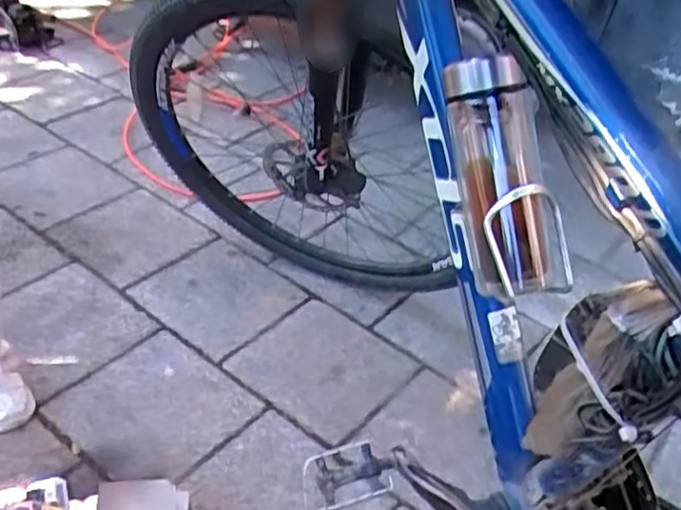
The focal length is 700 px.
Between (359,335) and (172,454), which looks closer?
(172,454)

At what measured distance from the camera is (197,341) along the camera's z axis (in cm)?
119.6

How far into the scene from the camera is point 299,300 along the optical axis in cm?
130.4

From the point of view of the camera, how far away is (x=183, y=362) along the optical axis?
1.129m

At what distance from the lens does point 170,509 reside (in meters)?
0.880

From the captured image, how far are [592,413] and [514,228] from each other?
167 millimetres

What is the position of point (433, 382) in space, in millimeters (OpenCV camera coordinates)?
(158, 217, 1189)

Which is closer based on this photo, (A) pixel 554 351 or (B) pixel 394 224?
(A) pixel 554 351

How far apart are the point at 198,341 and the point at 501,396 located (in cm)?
65.6

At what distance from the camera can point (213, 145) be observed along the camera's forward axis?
4.544ft

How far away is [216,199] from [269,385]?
431 mm

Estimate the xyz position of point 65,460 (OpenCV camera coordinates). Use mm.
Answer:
(-379, 282, 960)

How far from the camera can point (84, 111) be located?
1.821 meters

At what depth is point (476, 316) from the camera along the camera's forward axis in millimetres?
664

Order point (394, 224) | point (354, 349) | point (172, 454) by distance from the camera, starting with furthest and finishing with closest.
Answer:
point (394, 224) → point (354, 349) → point (172, 454)

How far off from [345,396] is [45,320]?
0.509 metres

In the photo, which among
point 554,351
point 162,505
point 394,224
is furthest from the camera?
point 394,224

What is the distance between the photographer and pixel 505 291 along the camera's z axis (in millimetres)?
581

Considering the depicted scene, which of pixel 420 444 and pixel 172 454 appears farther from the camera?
pixel 420 444

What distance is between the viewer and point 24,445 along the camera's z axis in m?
0.964

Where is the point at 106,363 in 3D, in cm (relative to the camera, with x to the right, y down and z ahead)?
(-37.1, 17.3, 110.5)

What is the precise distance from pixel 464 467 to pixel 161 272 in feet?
2.102

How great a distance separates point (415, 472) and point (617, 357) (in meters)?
0.379
